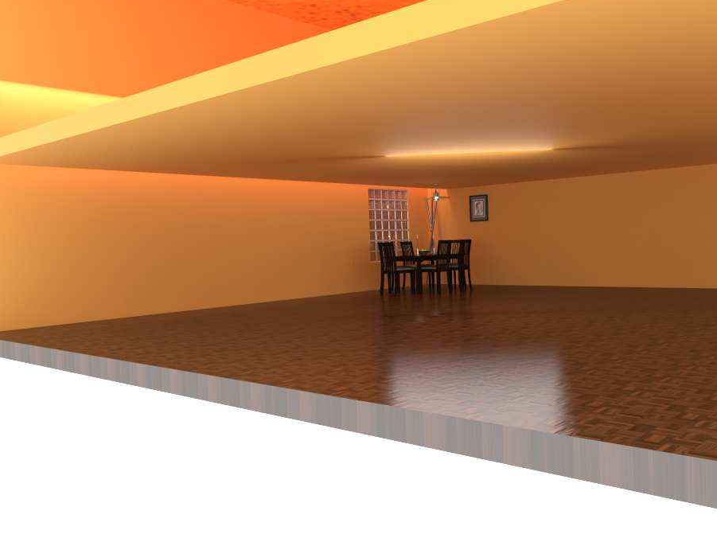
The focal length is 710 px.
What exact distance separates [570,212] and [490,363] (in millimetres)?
7286

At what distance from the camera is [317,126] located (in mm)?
5485

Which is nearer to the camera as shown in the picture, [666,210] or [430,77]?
[430,77]

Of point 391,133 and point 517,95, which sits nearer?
point 517,95

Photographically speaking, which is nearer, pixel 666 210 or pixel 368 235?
pixel 666 210

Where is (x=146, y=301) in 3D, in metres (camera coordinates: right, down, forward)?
(-2.62, 0.40, 8.68)

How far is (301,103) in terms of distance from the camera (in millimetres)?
4568

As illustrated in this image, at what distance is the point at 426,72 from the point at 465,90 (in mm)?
572

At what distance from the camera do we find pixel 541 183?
453 inches

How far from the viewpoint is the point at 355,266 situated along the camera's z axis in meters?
11.6

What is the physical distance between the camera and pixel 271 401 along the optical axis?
4.03m

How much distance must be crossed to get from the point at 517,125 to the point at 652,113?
1010 mm

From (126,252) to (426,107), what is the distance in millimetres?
4955

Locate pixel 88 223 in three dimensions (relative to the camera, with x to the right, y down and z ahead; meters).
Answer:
(-3.13, -0.53, 8.11)

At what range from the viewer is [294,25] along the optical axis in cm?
1055

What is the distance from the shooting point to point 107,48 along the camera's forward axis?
828 cm

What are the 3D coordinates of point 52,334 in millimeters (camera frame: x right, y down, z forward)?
(-3019, 649, 6916)

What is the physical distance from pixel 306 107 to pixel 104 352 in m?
2.55

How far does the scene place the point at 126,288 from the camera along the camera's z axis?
334 inches

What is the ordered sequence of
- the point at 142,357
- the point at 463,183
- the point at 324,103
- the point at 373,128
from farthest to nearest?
1. the point at 463,183
2. the point at 373,128
3. the point at 142,357
4. the point at 324,103

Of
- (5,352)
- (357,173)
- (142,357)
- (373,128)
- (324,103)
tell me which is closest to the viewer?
(324,103)

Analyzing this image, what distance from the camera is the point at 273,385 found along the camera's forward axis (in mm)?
4029

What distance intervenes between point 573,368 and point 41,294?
232 inches
